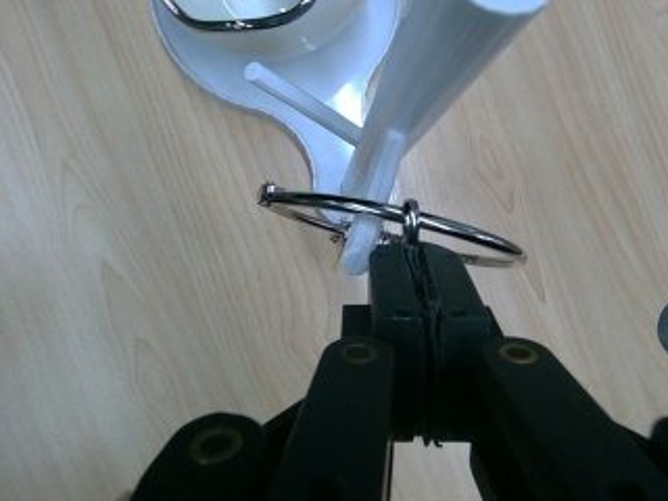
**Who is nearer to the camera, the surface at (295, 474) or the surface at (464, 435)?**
surface at (295, 474)

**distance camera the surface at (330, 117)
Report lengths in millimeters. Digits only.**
173

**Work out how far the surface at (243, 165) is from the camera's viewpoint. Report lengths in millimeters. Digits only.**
316

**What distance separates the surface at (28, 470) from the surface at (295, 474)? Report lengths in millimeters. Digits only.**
346

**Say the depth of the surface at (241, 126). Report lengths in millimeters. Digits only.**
316

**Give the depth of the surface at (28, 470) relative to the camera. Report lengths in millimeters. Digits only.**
310

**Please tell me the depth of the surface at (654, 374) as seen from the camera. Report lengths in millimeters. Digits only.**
329

